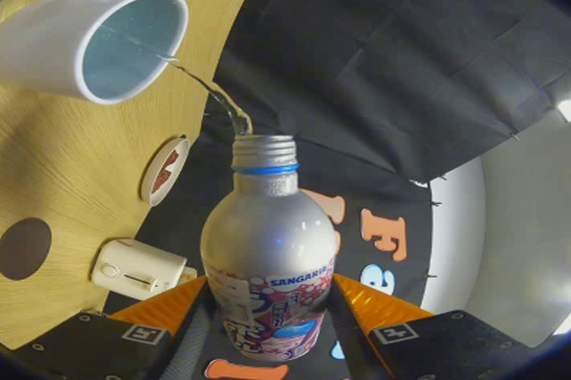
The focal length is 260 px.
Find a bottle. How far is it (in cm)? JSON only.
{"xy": [269, 245], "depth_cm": 9.7}
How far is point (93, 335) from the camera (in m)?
0.061
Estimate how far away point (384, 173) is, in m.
1.122
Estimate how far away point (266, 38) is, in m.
0.665
